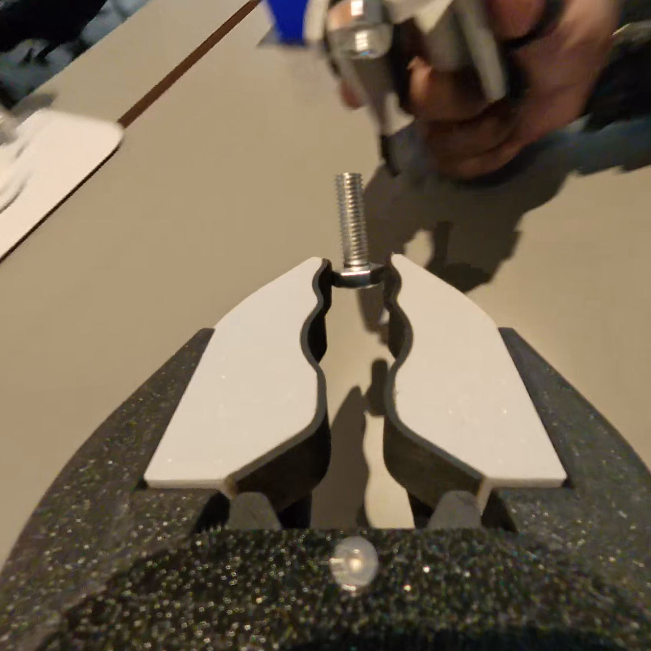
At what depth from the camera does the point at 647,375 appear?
17.3 centimetres

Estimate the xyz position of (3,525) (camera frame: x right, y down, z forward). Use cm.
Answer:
(-15.7, 9.7, 22.0)

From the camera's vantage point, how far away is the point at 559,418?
0.072 meters

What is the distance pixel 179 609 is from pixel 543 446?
0.194 feet

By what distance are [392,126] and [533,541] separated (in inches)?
6.45

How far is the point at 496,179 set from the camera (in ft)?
0.804

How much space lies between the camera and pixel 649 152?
0.226 meters

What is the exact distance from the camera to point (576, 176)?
0.232 m

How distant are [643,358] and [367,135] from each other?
9.26 inches

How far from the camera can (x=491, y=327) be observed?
0.094 meters

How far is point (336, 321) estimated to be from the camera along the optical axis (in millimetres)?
227

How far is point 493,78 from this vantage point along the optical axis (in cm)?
13.1

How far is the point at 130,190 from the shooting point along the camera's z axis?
0.329 m

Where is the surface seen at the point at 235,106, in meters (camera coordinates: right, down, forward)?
(-0.079, -0.204, 0.356)

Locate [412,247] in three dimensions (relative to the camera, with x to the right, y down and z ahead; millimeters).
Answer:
(56, -50, 238)
